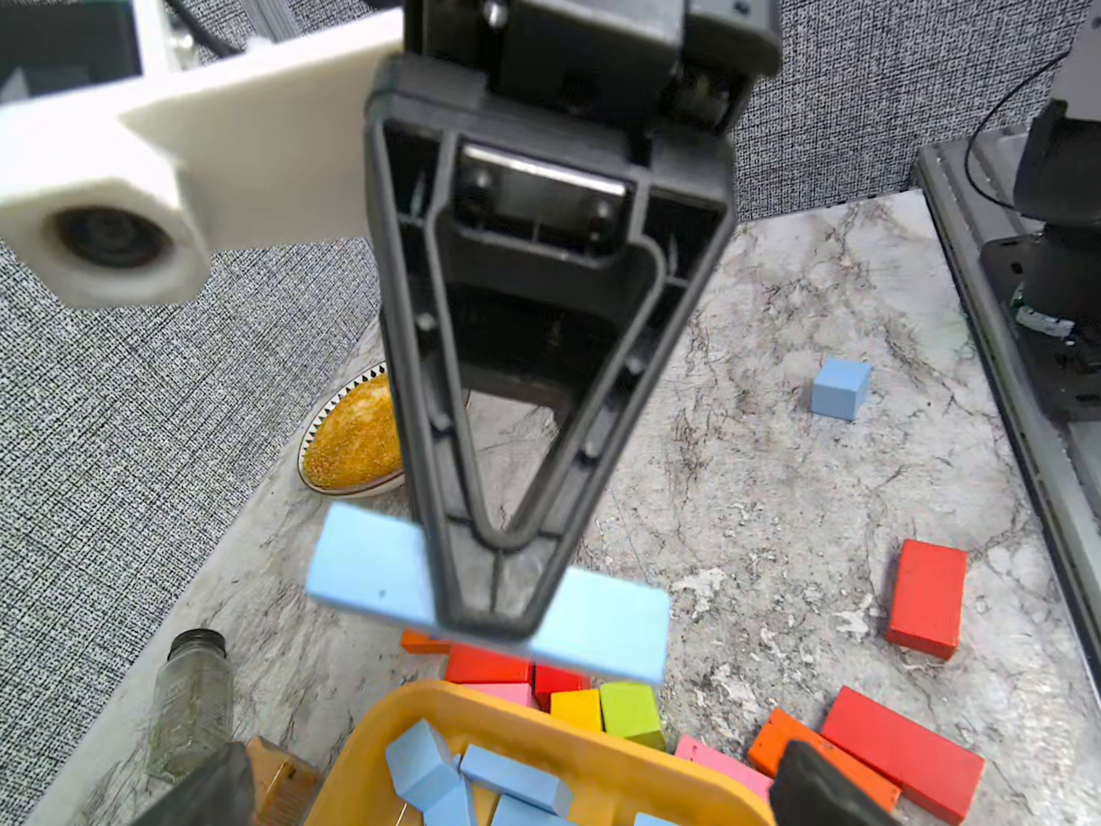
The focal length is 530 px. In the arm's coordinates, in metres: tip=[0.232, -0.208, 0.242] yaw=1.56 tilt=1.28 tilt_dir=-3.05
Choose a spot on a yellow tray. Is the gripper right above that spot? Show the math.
Yellow tray: at (671, 769)
Where the gripper would land: below the picture
Error right in the picture ≈ 0.018 m
Error up in the picture ≈ 0.047 m
Picture right, in the arm's axes = (cos(yaw), sin(yaw)) = (cos(1.56), sin(1.56)) = (0.011, 1.000)
Picture up, in the arm's axes = (-sin(yaw), cos(yaw)) = (-1.000, 0.011)
Move = error right × picture right + error up × picture up = 0.018 × (0.011, 1.000) + 0.047 × (-1.000, 0.011) = (-0.047, 0.019) m
New position = tip + move = (0.232, -0.208) + (-0.047, 0.019) = (0.185, -0.189) m
Distance to move = √((-0.047)² + 0.019²) = 0.051 m
Lined up (within 0.02 m)? 0.051 ≥ 0.02, so no
